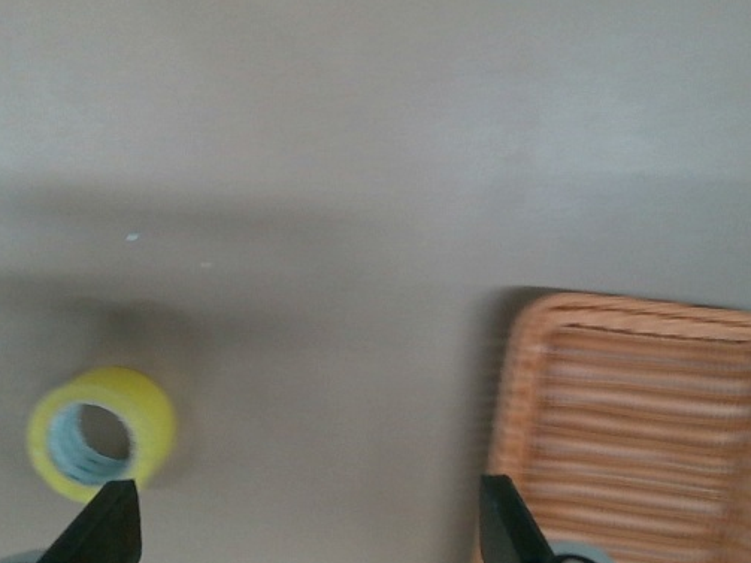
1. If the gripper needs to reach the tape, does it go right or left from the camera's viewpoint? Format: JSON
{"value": "left"}
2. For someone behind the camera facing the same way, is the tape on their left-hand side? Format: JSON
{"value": "yes"}
